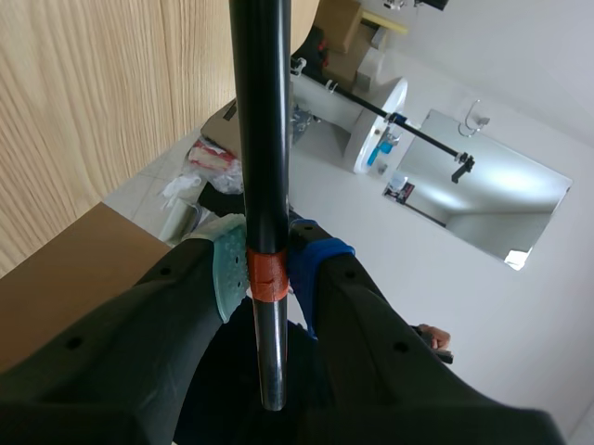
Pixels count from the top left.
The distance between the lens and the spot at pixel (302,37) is forty centimetres.
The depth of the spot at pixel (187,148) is one hundred seventy-four centimetres.
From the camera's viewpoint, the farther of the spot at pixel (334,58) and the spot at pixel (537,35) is the spot at pixel (334,58).
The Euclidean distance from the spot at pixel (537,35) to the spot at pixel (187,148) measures one hundred sixty-three centimetres.
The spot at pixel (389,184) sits two hundred thirty centimetres from the camera.
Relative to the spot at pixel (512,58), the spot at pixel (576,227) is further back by thirty-four centimetres.
